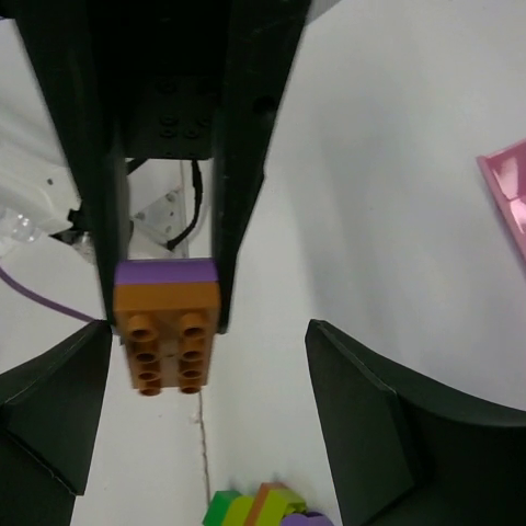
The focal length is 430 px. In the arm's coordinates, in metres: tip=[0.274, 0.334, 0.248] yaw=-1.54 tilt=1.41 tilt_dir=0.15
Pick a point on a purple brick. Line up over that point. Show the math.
Purple brick: pixel (140, 271)
Spot straight below the gripper: (208, 330)
Offset right in the picture ≈ -0.005 m
Offset up in the picture ≈ 0.013 m
Picture right, in the arm's axes = (cos(yaw), sin(yaw)) = (cos(-1.54), sin(-1.54)) = (0.031, -1.000)
Picture up, in the arm's axes = (-sin(yaw), cos(yaw)) = (1.000, 0.031)
Move = offset right × picture right + offset up × picture up = -0.005 × (0.031, -1.000) + 0.013 × (1.000, 0.031) = (0.013, 0.005) m
Goal = tip + move = (0.274, 0.334) + (0.013, 0.005) = (0.287, 0.339) m
Distance to move = √(0.013² + 0.005²) = 0.014 m
Lined up to begin with (within 0.02 m)? 0.014 < 0.02, so yes
